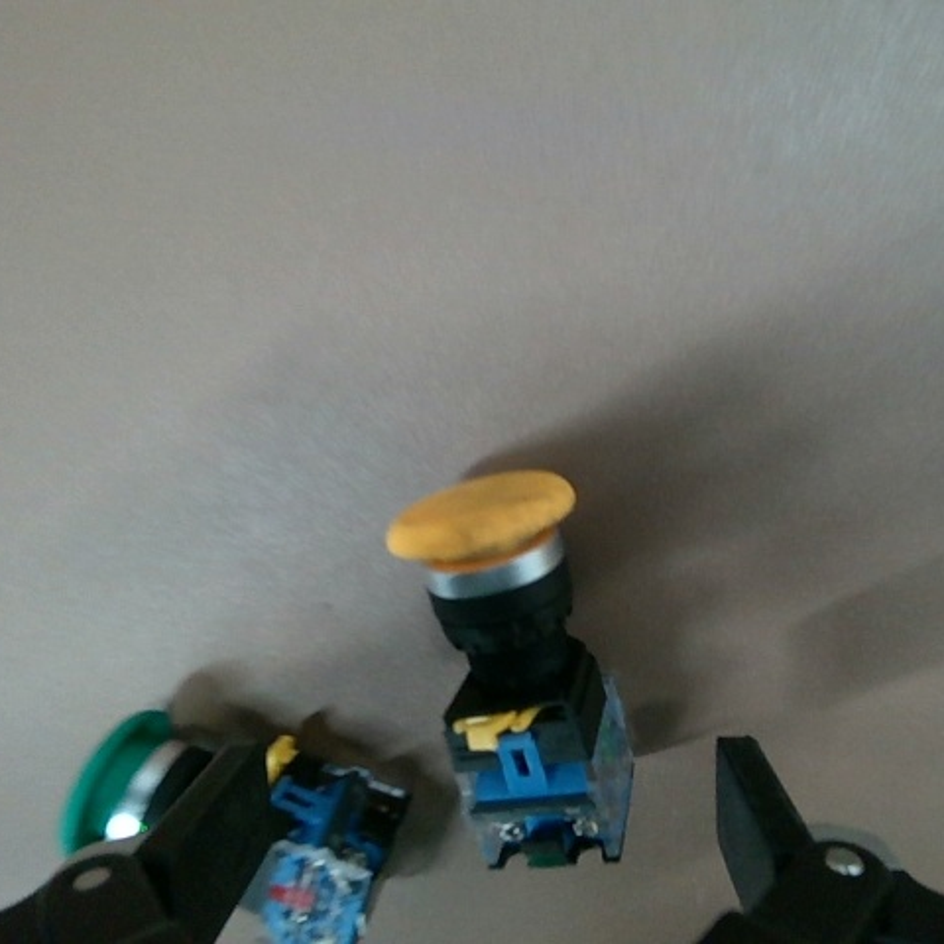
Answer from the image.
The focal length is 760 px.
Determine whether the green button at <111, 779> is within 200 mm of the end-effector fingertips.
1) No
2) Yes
2
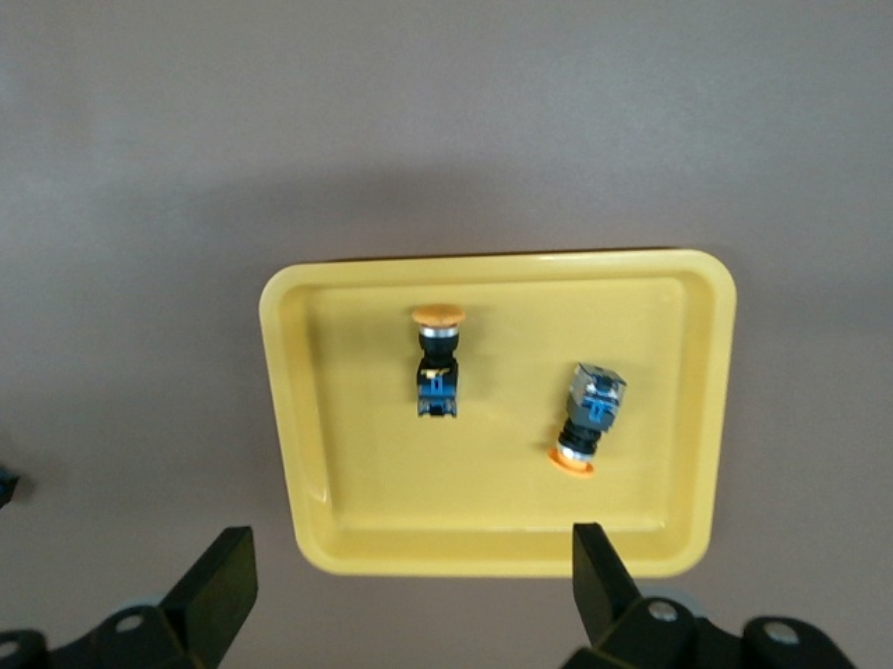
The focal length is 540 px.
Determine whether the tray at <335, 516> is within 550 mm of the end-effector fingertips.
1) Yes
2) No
1
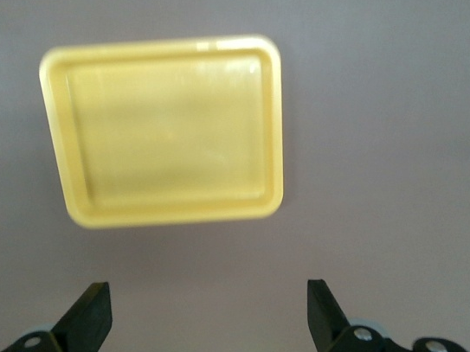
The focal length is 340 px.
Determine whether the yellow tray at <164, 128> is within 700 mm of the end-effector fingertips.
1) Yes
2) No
1
